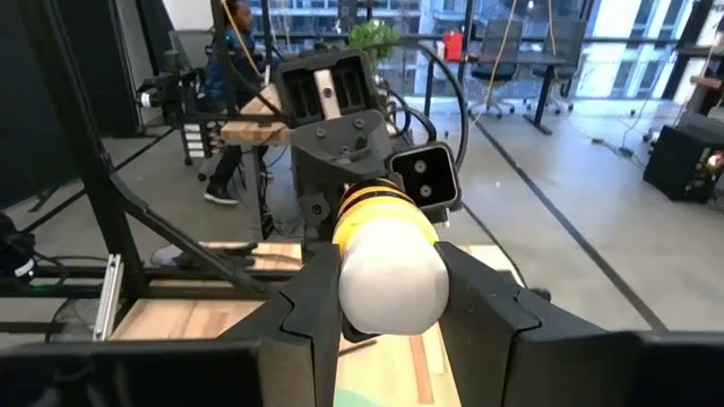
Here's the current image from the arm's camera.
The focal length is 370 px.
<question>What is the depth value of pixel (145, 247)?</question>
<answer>79.0 centimeters</answer>
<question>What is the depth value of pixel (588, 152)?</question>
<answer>374.3 centimeters</answer>
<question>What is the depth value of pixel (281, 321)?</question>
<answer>6.3 centimeters</answer>
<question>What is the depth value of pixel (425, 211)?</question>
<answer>26.4 centimeters</answer>
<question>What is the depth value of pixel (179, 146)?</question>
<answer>370.3 centimeters</answer>
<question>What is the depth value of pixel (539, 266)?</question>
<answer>218.9 centimeters</answer>
